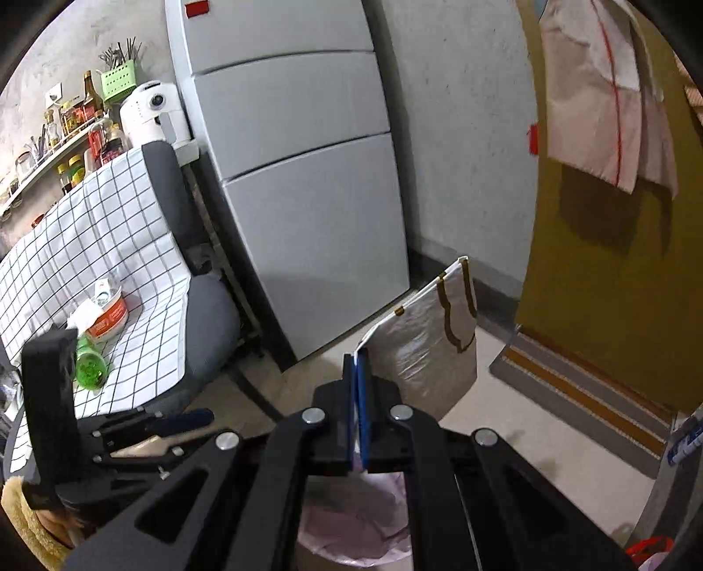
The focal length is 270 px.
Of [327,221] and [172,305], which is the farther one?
[327,221]

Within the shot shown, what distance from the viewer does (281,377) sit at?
2.803 ft

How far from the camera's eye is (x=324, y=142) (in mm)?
601

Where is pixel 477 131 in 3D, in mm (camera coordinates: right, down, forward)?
(338, -438, 563)

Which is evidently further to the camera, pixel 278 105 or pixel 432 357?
pixel 278 105

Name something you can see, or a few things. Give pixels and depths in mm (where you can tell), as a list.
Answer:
- orange-banded cup [108,316]
- grey fridge [308,211]: 661 mm
- checked cloth [132,246]: 459 mm
- silver foil wrapper [426,347]: 143 mm
- green bottle [90,365]

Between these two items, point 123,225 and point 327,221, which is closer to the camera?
point 123,225

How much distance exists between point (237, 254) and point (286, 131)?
0.38 m

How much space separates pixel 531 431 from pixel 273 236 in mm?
836

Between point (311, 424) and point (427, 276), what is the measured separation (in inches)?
40.68

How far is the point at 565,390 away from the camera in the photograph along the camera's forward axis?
1.870 feet

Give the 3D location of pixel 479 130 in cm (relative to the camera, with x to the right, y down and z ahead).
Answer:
(34.0, -44.0, 55.9)

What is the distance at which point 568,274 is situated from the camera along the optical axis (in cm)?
49.2

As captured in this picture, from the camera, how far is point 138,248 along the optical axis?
1.536 ft

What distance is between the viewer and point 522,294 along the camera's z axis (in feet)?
2.14

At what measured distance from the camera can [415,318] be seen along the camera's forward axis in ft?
0.44

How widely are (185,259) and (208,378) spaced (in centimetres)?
36.5

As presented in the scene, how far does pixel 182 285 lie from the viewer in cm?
50.9
